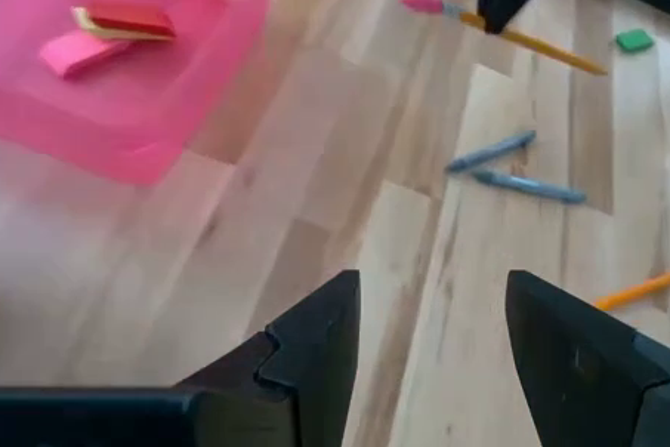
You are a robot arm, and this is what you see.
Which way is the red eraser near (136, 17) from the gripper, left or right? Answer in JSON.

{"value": "left"}

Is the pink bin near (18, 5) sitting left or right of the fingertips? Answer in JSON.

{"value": "left"}

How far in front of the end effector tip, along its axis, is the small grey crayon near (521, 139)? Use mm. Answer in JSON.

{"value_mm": 264}

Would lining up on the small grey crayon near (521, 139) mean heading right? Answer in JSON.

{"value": true}

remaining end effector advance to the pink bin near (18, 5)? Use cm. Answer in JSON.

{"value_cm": 22.9}

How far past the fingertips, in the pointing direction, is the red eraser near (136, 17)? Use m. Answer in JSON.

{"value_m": 0.223}

